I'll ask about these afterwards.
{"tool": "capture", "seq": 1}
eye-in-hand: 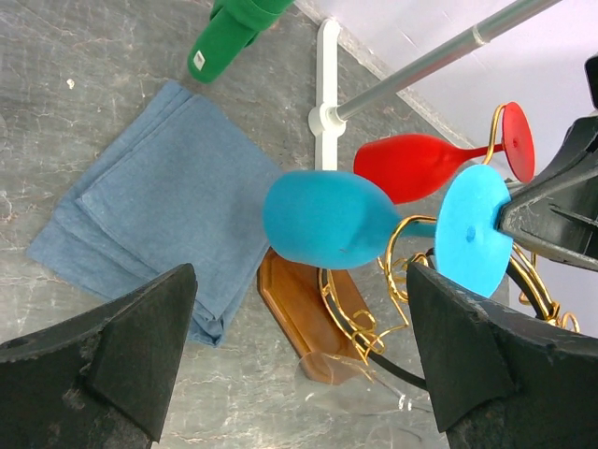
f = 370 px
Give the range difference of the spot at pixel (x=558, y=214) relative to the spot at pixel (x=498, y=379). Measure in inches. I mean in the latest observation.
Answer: approx. 5.2 inches
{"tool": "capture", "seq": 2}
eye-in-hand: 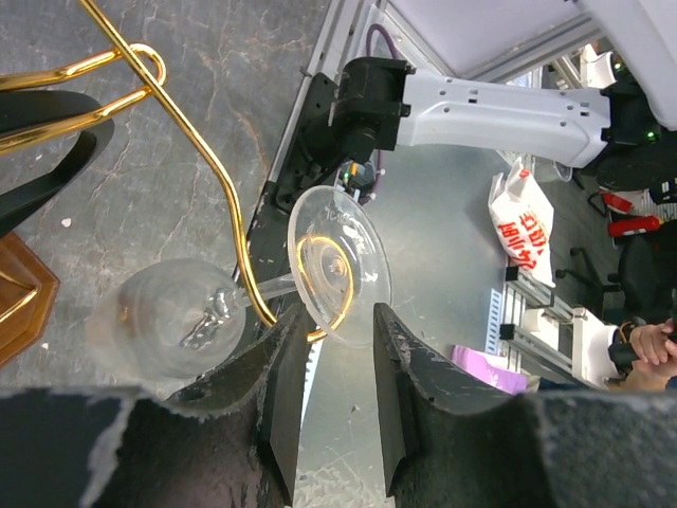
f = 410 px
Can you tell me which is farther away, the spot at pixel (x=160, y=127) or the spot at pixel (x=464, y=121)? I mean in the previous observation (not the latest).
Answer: the spot at pixel (x=464, y=121)
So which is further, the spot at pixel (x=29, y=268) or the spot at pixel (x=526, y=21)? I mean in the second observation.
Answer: the spot at pixel (x=526, y=21)
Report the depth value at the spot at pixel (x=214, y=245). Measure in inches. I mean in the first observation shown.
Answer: approx. 16.0 inches
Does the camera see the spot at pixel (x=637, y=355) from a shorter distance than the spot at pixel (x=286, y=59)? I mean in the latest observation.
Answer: no
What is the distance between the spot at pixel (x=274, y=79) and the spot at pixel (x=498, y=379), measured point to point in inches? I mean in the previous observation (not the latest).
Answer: approx. 20.8 inches
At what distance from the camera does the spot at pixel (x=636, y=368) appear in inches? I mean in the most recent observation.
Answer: approx. 27.7 inches
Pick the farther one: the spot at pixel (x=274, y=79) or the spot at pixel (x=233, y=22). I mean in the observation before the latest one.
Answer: the spot at pixel (x=274, y=79)
